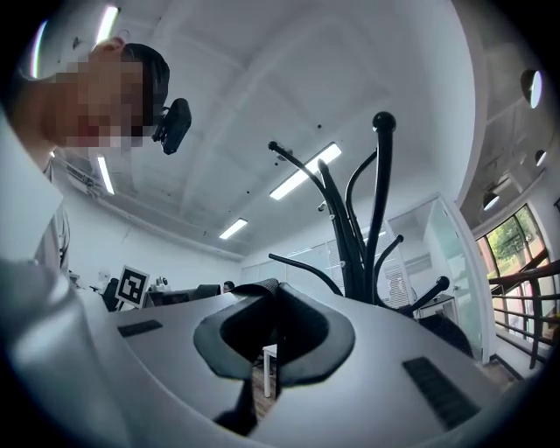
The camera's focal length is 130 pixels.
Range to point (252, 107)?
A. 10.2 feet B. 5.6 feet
B.

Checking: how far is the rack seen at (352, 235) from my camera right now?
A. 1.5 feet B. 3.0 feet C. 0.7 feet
C.

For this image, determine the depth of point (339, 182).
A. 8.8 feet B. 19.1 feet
A.

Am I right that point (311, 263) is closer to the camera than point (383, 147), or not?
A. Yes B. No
B.

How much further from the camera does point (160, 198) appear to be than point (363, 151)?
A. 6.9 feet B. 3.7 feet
B.

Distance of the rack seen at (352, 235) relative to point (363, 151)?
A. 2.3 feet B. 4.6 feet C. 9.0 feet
C.

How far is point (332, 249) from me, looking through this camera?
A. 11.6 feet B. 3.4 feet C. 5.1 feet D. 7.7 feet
D.

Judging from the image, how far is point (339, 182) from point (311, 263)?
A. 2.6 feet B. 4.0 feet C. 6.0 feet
C.

